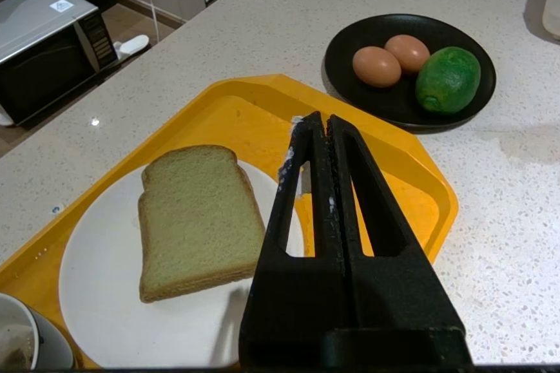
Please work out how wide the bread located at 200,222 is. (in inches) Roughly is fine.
The bread located at 200,222 measures 4 in across.
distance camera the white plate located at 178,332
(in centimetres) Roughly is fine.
The camera is separated from the white plate located at 178,332 by 33 cm.
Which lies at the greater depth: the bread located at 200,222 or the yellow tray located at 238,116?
As for the bread located at 200,222 and the yellow tray located at 238,116, the farther away is the yellow tray.
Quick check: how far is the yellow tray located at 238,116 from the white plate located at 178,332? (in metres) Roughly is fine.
The Euclidean distance from the yellow tray located at 238,116 to the white plate located at 178,332 measures 0.24 m.
